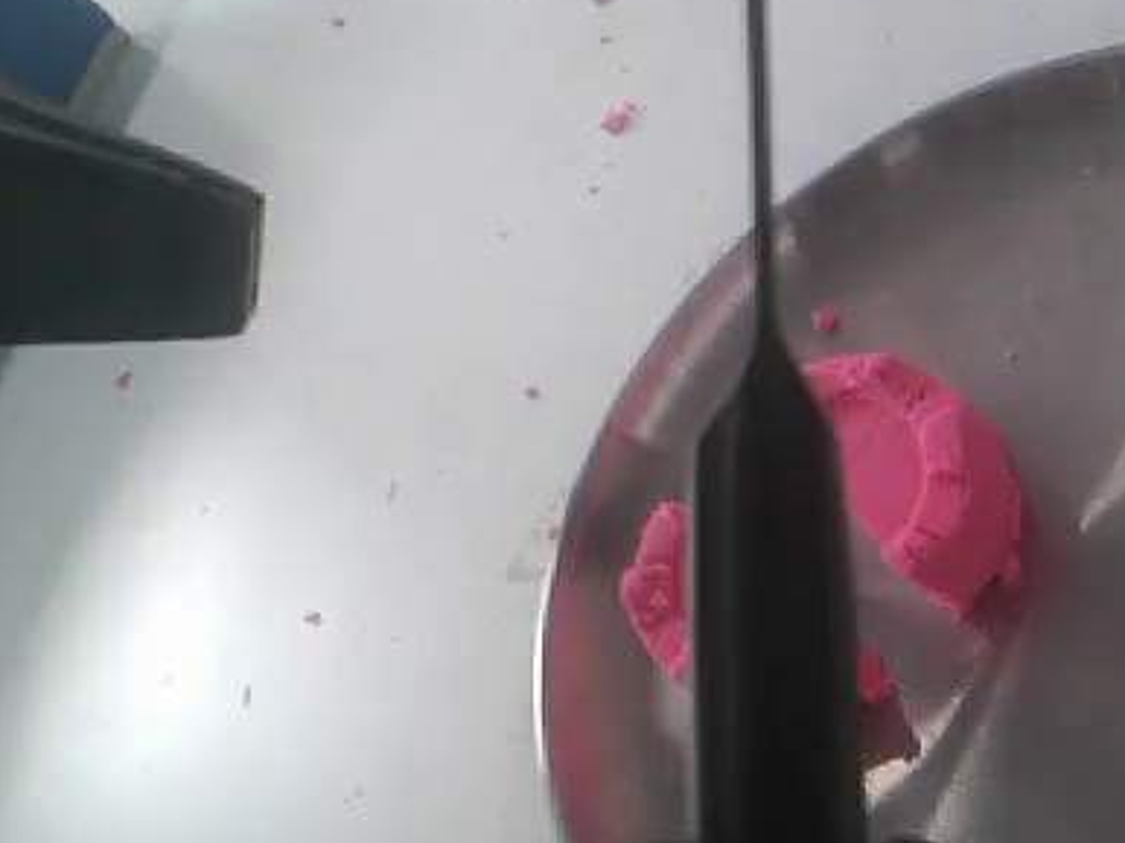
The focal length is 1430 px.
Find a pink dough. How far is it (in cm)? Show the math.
Position in the image: (931, 482)
Edge pixels: (888, 353), (971, 608)
Apparent span = sqrt((971 - 888)^2 + (608 - 353)^2) = 268 px
Physical span: about 6.4 cm
Distance from the camera = focal length * physical span / apparent span = 1430 * 6.4 / 268 = 34.1 cm
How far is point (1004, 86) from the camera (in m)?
0.387
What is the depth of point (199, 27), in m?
0.685
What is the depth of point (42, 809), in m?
0.479
